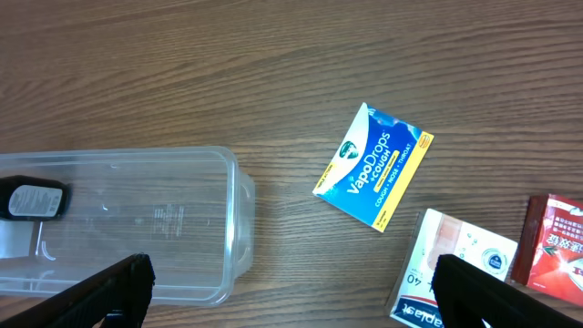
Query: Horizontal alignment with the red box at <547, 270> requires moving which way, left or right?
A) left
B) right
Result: B) right
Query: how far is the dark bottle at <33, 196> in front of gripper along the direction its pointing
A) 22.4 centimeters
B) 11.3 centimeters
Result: A) 22.4 centimeters
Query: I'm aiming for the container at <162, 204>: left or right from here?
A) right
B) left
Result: B) left
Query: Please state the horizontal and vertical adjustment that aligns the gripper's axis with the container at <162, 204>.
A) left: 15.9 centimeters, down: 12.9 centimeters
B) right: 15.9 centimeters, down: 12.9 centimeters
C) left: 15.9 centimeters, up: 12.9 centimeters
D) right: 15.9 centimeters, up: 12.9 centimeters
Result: A) left: 15.9 centimeters, down: 12.9 centimeters
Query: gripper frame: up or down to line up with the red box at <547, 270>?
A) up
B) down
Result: B) down
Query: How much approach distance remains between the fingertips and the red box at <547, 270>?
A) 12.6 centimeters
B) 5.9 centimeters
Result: A) 12.6 centimeters
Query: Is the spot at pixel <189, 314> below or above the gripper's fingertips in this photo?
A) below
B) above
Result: A) below
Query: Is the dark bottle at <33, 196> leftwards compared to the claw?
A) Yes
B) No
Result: A) Yes
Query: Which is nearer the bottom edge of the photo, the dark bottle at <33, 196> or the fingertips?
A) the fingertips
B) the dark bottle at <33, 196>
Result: A) the fingertips
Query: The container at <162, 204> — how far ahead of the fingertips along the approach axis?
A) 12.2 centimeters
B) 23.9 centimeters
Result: B) 23.9 centimeters
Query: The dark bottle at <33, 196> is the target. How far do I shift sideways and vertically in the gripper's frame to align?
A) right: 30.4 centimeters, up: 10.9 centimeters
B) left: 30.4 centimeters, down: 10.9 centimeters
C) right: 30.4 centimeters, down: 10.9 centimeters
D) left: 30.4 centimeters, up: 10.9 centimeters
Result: B) left: 30.4 centimeters, down: 10.9 centimeters
